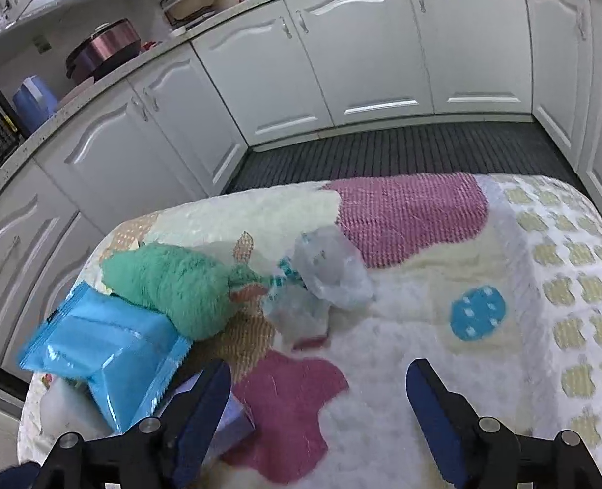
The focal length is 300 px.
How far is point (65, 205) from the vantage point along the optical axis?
0.625 meters

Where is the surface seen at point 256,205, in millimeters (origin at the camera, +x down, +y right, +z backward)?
(-36, -40, -270)

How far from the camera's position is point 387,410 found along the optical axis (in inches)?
4.84

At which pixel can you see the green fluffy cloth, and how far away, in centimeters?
(174, 281), 16.6 centimeters

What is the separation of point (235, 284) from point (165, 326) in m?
0.050

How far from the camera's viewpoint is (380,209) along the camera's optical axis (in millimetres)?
206

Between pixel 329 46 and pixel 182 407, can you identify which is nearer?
pixel 182 407

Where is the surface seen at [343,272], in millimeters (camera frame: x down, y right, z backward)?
(16, 24, -173)

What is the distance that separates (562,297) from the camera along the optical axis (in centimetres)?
11.6

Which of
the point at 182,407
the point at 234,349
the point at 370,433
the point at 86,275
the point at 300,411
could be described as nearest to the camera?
the point at 182,407

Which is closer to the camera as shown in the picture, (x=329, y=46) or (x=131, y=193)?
(x=131, y=193)

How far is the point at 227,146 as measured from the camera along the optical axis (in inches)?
53.70

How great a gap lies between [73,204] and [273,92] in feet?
3.152

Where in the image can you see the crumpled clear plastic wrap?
(326, 276)

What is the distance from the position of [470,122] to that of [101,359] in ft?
4.746

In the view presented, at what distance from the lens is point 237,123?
4.675 ft

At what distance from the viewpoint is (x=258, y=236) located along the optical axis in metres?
0.241

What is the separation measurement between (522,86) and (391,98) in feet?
1.963

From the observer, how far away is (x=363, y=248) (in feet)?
0.630
